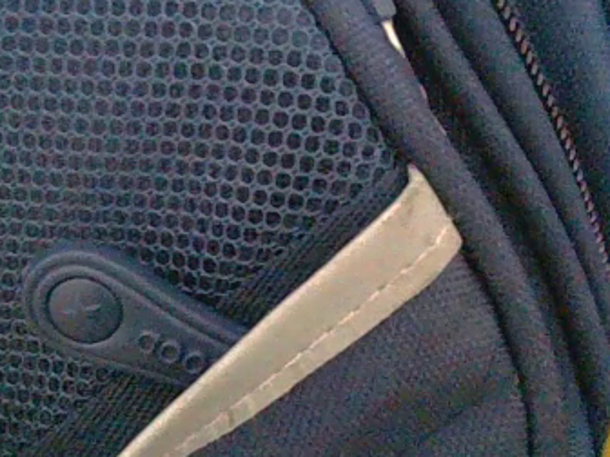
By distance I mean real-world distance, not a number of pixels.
The spot at pixel (102, 336) is how far from the spot at pixel (342, 129)?
Answer: about 4.0 cm
How far do you reckon the spot at pixel (307, 200) is from the spot at pixel (193, 242)?
Answer: about 1.5 cm
Tell me the distance between the spot at pixel (209, 200) and the spot at pixel (238, 356).
Answer: about 2.0 cm
How far is the spot at pixel (209, 200) from me, looking through this camera?
Answer: about 8.8 cm
